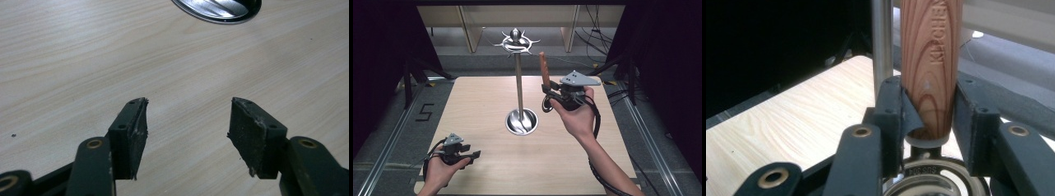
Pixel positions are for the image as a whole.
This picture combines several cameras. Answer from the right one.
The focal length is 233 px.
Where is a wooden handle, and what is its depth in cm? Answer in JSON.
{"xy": [931, 42], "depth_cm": 8.7}
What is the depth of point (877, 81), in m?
0.23
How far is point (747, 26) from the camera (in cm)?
105.3
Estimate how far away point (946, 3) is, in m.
0.08
